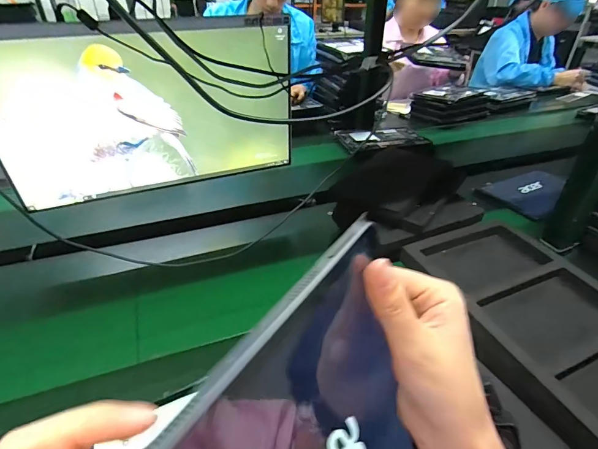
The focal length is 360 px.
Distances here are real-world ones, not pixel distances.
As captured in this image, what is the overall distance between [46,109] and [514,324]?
0.735m

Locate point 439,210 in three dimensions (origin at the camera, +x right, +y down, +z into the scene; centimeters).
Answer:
(26.2, -2.7, 66.9)

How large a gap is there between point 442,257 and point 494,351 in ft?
0.518

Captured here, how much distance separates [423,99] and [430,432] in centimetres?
126.5

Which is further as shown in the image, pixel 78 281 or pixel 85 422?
pixel 78 281

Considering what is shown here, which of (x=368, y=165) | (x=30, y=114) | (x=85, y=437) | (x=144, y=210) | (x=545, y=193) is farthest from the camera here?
(x=144, y=210)

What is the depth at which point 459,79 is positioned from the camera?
1.501m

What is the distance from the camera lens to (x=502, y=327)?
0.465 m

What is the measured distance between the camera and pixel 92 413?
0.116m

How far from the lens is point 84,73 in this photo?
53.2cm

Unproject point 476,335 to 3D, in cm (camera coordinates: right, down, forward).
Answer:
(23.3, 14.5, 46.8)

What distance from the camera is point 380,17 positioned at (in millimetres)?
975

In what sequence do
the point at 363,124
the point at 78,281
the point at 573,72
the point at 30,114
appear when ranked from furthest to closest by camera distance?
the point at 573,72
the point at 363,124
the point at 78,281
the point at 30,114

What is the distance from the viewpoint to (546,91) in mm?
1555

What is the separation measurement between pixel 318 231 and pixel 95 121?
44.3cm

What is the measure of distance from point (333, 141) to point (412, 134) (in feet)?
0.809

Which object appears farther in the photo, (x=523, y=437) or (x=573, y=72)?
(x=573, y=72)

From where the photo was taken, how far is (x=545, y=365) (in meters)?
0.418

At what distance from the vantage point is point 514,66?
160.2 cm

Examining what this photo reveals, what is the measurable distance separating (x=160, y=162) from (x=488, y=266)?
57.9 cm

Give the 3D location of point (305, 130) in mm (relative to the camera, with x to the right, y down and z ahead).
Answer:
(22, -323, 1228)

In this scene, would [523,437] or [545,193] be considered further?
[545,193]

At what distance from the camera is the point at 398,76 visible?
1.454 metres
